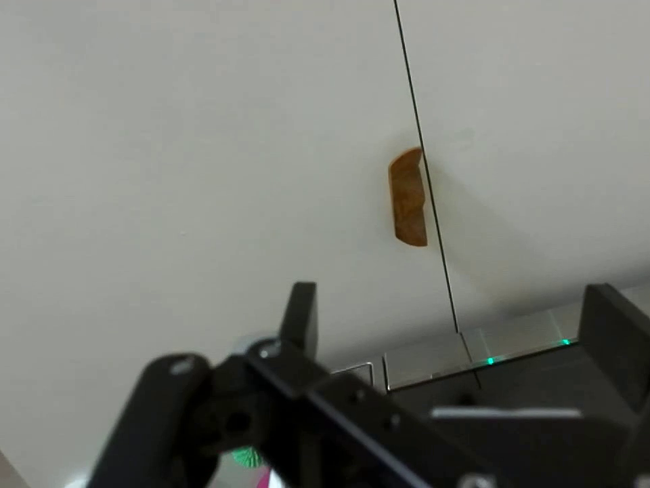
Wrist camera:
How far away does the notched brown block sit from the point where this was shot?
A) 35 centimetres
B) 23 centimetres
A) 35 centimetres
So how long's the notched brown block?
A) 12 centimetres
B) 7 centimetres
B) 7 centimetres
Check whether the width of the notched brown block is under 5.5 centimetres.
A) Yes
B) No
A) Yes
